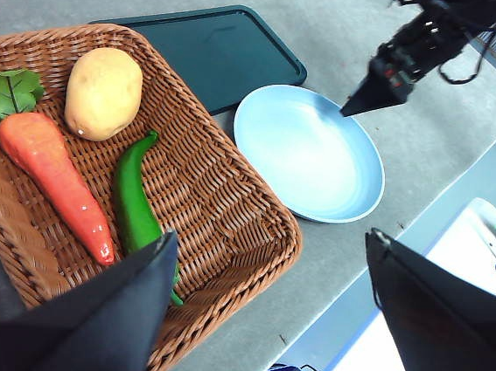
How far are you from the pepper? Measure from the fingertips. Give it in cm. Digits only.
20.6
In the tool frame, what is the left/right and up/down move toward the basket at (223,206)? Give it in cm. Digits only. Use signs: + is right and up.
[-4.6, -9.3]
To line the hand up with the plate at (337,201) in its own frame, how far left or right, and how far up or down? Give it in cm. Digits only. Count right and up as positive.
[7.5, -13.4]
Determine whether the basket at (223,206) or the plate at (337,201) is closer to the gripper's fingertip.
basket
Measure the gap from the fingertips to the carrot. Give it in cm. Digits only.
22.6
